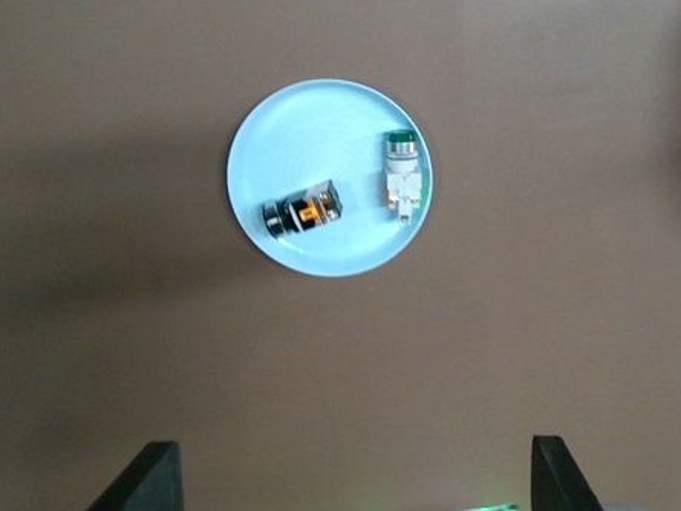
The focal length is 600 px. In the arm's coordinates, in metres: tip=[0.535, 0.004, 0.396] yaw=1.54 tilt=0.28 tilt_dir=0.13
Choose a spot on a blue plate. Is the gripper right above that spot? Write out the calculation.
Blue plate: at (317, 132)
Going straight down, the gripper lands at: (365, 139)
Gap right in the picture: about -0.042 m
Gap up in the picture: about 0.009 m
Picture right, in the arm's axes = (cos(yaw), sin(yaw)) = (cos(1.54), sin(1.54)) = (0.031, 1.000)
Picture up, in the arm's axes = (-sin(yaw), cos(yaw)) = (-1.000, 0.031)
Move = gap right * picture right + gap up * picture up = -0.042 * (0.031, 1.000) + 0.009 * (-1.000, 0.031) = (-0.010, -0.042) m
Goal = tip + move = (0.535, 0.004) + (-0.010, -0.042) = (0.525, -0.038) m
Distance to move = sqrt((-0.010)^2 + (-0.042)^2) = 0.043 m
Lined up (within 0.02 m)? 0.043 >= 0.02, so no
